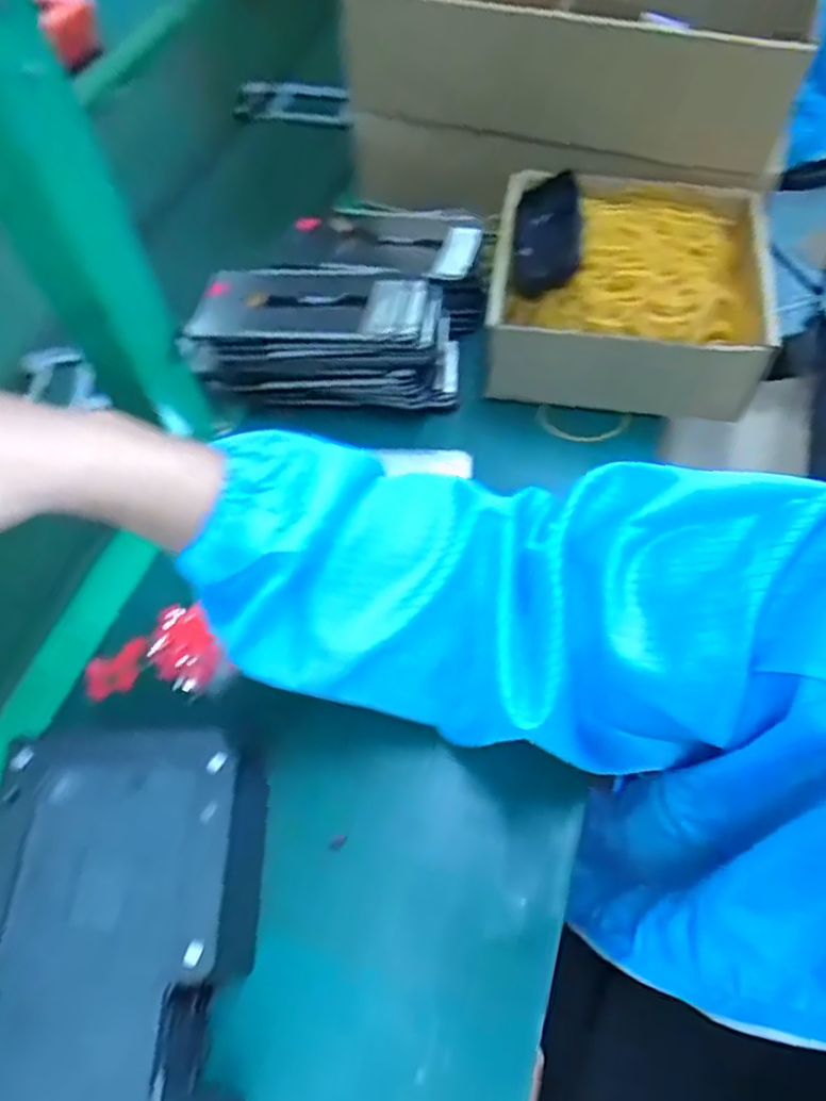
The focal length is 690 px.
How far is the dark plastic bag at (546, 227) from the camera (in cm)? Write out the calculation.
Opposite edges: (551, 176), (542, 296)
Physical span ≈ 8.7 cm
Span in pixels = sqrt((551 - 542)^2 + (296 - 176)^2) = 120 px
Depth = focal length * physical span / span in pixels = 690 * 8.7 / 120 = 50.0 cm
